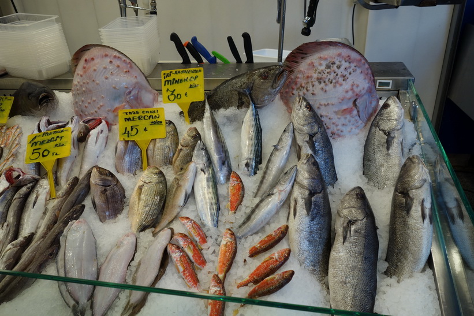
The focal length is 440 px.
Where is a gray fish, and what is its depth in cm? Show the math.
Pixel: (310, 218)
Endpoints: (306, 153), (319, 281)
Span in pixels = sqrt((319 - 306)**2 + (281 - 153)**2) = 129 px
Actual span ~ 32.7 cm
Distance from the camera = focal length * actual span / span in pixels = 440 * 32.7 / 129 = 111.5 cm
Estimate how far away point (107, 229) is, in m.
1.237
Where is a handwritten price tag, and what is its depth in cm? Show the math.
Pixel: (48, 150)
Endpoints: (51, 196), (55, 129)
Span in pixels = sqrt((55 - 51)**2 + (196 - 129)**2) = 67 px
Actual span ~ 21.1 cm
Distance from the camera = focal length * actual span / span in pixels = 440 * 21.1 / 67 = 138.6 cm
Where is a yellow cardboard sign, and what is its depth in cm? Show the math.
Pixel: (183, 87)
Endpoints: (163, 97), (203, 77)
Span in pixels = sqrt((203 - 163)**2 + (97 - 77)**2) = 45 px
Actual span ~ 14.9 cm
Distance from the camera = focal length * actual span / span in pixels = 440 * 14.9 / 45 = 145.7 cm
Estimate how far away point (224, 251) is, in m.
1.095
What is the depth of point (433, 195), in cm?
112.2
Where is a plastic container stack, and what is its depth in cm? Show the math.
Pixel: (134, 39)
Endpoints: (110, 22), (159, 56)
Span in pixels = sqrt((159 - 110)**2 + (56 - 22)**2) = 60 px
Actual span ~ 22.1 cm
Distance from the camera = focal length * actual span / span in pixels = 440 * 22.1 / 60 = 162.1 cm
